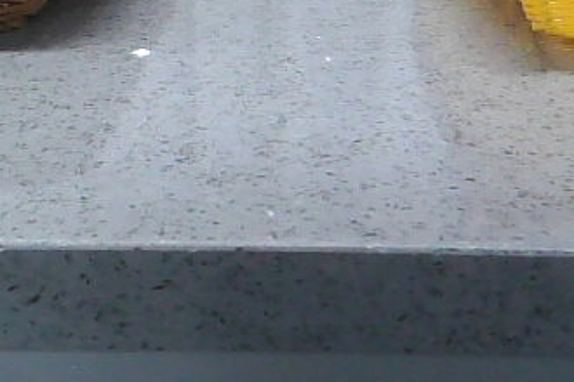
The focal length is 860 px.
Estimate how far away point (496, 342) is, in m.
0.261
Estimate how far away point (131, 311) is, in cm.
25.9
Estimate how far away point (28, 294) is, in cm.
25.8
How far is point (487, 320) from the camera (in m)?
0.258
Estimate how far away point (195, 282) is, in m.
0.255
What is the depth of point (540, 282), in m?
0.252
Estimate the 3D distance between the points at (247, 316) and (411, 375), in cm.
6.9
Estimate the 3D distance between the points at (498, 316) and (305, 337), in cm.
5.9
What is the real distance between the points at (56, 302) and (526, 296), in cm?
14.1
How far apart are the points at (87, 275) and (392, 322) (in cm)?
9.2
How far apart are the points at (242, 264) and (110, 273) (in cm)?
3.9
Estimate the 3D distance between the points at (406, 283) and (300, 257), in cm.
3.2
